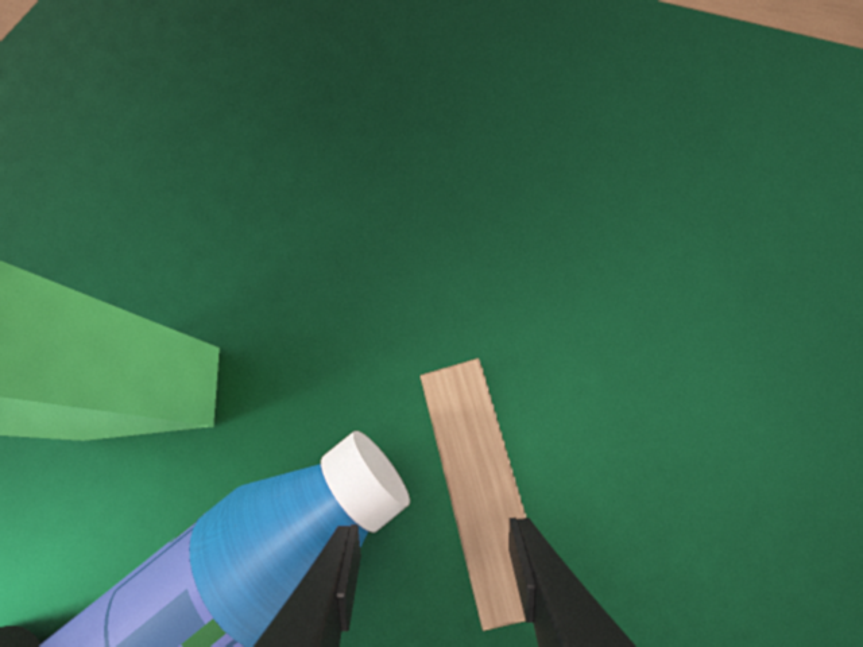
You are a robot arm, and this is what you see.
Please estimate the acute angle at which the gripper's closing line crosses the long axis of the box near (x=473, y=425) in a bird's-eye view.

78 deg

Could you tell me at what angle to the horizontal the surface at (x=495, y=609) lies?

0 deg

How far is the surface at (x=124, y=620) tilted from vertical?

71 deg

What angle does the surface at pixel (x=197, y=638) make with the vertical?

69 deg

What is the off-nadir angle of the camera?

21 deg

